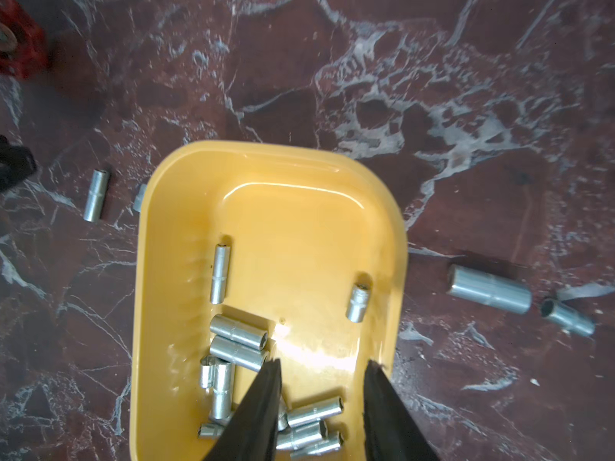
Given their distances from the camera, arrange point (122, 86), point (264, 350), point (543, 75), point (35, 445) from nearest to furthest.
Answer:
point (543, 75)
point (264, 350)
point (122, 86)
point (35, 445)

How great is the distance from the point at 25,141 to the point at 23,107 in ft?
0.105

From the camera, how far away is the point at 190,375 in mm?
227

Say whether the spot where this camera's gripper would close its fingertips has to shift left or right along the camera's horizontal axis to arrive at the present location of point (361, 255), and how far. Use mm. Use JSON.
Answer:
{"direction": "right", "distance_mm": 37}

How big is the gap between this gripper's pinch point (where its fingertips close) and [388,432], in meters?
0.035

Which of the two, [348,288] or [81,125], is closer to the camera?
[348,288]

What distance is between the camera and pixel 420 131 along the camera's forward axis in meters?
0.182

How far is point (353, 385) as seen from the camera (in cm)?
20.7

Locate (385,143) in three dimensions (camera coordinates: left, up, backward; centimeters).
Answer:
(-5.9, 6.0, -18.9)

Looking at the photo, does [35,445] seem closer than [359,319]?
No

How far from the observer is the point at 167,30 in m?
0.229

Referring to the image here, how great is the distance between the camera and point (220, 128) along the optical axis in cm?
22.3

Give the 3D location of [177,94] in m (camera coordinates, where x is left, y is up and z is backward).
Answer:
(0.114, 0.112, -0.232)

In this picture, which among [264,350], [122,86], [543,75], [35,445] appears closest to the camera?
[543,75]

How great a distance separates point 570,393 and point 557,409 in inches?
0.56

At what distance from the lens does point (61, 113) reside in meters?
0.268

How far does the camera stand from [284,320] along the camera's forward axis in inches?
8.65

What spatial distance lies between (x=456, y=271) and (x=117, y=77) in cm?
32.8

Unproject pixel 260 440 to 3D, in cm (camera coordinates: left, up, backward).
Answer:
(1.2, -5.1, -6.9)

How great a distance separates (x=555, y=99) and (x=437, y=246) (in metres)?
0.115

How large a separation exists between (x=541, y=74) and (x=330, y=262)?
184 millimetres

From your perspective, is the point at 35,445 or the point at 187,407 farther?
the point at 35,445

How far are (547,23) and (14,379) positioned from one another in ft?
1.943

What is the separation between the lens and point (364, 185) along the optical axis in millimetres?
133

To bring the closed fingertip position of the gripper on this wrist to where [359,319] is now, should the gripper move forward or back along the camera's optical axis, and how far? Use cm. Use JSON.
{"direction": "forward", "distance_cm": 9.6}

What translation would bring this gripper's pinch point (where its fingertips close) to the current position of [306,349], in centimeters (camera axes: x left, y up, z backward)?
(0.5, -4.3, -12.1)

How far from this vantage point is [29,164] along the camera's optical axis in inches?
7.22
